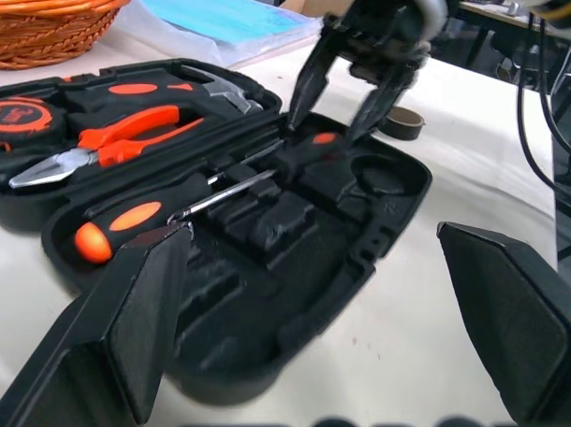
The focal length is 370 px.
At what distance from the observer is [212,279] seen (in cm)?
17.4

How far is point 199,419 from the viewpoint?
13.8 centimetres

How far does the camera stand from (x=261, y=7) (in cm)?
69.3

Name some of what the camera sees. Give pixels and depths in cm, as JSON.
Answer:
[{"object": "screwdriver", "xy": [309, 149], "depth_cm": 28.1}]

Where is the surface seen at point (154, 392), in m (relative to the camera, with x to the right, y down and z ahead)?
(-0.027, 0.037, 0.075)

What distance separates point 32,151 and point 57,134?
0.025 metres

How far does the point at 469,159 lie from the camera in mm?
359

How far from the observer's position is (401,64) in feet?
0.858

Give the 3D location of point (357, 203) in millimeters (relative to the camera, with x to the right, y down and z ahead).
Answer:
(47, -7, 242)

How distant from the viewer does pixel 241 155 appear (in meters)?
0.266

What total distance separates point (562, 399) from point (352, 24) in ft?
0.848

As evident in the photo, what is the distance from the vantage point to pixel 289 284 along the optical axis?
185 millimetres

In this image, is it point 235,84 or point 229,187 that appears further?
point 235,84

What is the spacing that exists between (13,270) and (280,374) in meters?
0.134

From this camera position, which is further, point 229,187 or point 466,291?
point 229,187

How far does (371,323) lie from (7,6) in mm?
380

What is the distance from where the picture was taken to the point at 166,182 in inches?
8.70
